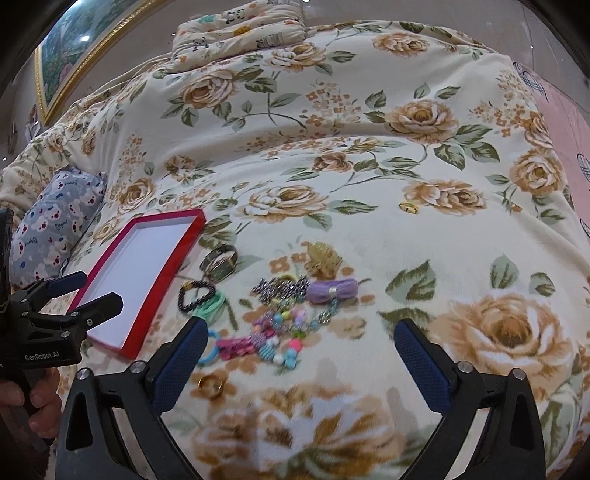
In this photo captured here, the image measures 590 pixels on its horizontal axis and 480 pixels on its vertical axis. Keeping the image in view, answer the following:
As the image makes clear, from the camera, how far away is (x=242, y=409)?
0.146 metres

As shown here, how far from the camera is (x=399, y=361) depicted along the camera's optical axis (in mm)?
157

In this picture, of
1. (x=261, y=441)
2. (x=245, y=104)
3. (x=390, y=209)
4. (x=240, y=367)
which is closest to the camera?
(x=261, y=441)

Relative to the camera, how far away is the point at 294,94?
47.9cm

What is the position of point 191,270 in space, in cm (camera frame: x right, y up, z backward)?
(-15.9, -2.6, -30.8)

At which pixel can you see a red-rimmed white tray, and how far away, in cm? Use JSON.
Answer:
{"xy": [201, 221], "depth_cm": 38.5}

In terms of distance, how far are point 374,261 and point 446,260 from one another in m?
0.088

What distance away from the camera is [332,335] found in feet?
0.635

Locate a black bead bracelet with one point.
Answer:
(195, 293)

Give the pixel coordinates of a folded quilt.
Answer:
(240, 33)

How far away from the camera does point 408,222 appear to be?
28.4 cm

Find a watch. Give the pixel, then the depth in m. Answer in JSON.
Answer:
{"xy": [219, 262], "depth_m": 0.304}

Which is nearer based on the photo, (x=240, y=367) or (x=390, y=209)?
(x=240, y=367)

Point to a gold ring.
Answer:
(211, 384)

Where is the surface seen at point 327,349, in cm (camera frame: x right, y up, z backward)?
(2.4, -8.3, -18.3)

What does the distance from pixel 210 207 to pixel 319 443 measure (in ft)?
1.441

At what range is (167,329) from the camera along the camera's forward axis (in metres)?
0.228

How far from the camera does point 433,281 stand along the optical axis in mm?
209

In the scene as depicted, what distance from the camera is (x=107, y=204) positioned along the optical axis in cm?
60.0

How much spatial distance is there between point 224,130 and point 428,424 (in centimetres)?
68.6

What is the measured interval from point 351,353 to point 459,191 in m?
0.326

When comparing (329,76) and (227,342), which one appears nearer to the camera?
(227,342)

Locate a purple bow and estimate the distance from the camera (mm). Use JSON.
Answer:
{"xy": [332, 290], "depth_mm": 211}
